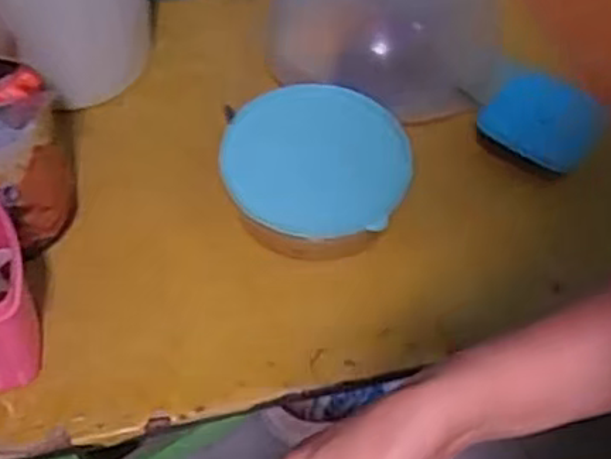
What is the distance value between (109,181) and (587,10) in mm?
642

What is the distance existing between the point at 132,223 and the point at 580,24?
60.9cm

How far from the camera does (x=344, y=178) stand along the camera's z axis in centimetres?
94.2

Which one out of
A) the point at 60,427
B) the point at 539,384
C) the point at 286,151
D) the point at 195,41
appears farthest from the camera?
the point at 195,41

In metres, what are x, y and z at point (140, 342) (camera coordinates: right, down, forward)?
(-0.163, 0.112, 0.838)

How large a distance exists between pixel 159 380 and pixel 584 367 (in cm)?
43.0

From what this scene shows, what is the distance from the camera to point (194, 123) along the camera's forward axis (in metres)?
1.030

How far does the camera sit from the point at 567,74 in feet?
3.400

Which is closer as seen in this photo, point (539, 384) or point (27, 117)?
point (539, 384)

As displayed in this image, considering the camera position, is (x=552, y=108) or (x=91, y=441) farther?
(x=552, y=108)

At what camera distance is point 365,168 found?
0.945 m

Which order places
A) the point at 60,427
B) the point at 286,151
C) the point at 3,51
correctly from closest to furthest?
the point at 60,427
the point at 3,51
the point at 286,151

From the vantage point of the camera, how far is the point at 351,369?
801 millimetres

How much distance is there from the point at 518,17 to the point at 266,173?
374mm

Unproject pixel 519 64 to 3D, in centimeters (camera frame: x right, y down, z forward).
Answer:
(25.0, -19.4, 100.4)

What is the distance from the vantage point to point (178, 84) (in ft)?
3.428

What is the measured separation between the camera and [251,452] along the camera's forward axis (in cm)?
139.5

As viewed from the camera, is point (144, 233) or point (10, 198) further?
point (144, 233)

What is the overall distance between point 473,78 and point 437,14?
4.73 inches

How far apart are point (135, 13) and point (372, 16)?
28.7 cm

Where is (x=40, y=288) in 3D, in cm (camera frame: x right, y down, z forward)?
(-27.3, 6.1, 86.2)

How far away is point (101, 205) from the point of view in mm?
952

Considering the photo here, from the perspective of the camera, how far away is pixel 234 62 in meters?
1.073
